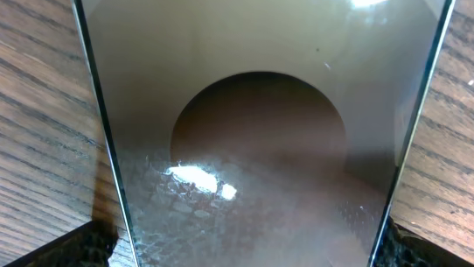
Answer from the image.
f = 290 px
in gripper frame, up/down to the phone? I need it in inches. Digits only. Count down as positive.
-2.1
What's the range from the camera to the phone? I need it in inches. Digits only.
2.8
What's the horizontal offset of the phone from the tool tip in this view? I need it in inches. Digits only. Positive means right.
0.2
